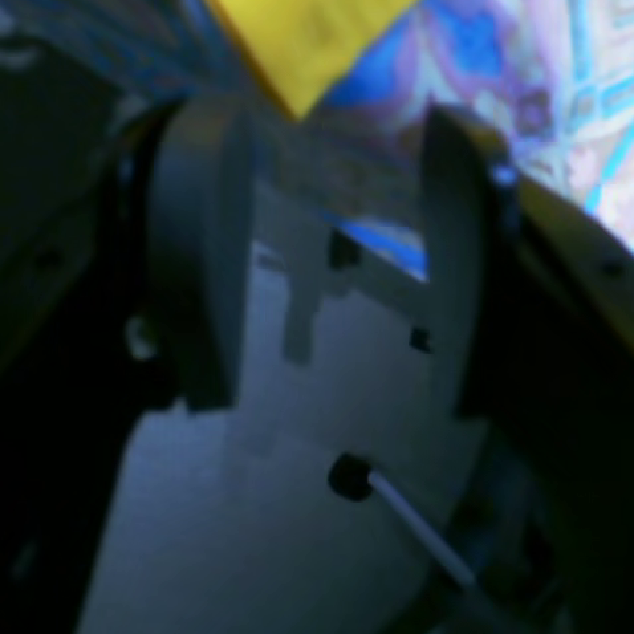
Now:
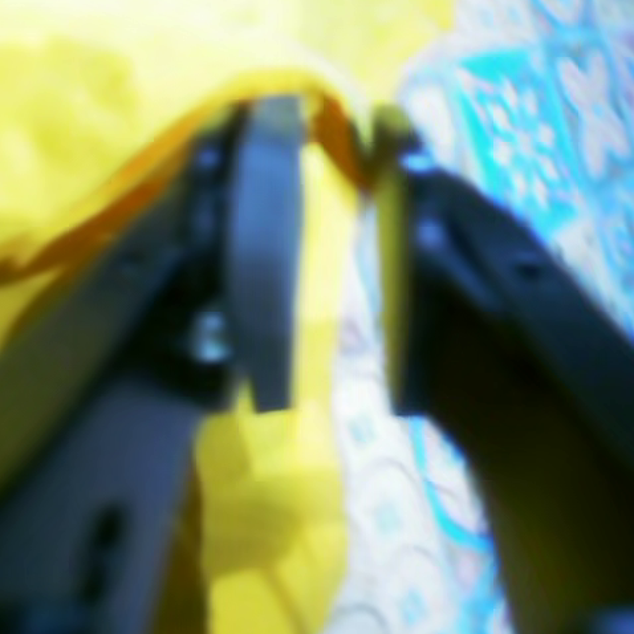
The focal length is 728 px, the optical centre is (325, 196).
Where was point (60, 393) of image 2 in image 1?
on the gripper
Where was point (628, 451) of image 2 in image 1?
on the gripper
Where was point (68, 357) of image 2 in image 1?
on the gripper
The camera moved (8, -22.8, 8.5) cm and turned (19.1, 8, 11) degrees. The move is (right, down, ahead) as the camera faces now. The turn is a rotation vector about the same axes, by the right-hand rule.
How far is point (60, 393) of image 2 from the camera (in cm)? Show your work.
In image 1: it moves with the camera, so can't triangulate
Estimated depth ~ 6.5 cm
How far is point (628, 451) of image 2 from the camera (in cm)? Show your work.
In image 1: it moves with the camera, so can't triangulate
Estimated depth ~ 5.7 cm
